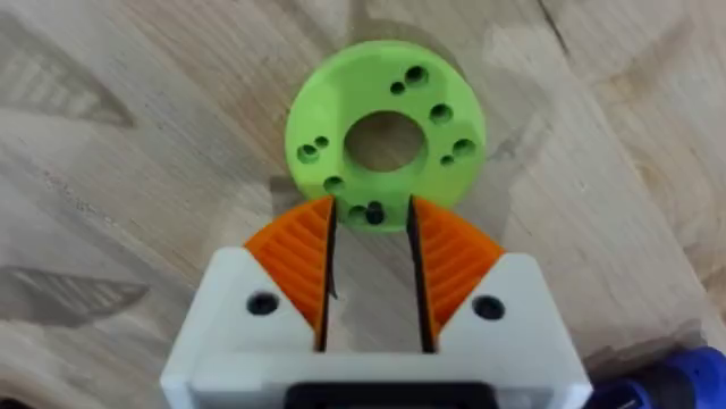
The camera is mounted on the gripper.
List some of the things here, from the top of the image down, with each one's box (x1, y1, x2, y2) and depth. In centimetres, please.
1. green plastic ring: [285, 41, 486, 232], 16.8 cm
2. black screw: [365, 201, 385, 225], 19.3 cm
3. black screw: [246, 292, 279, 316], 9.8 cm
4. black screw: [472, 295, 505, 320], 9.8 cm

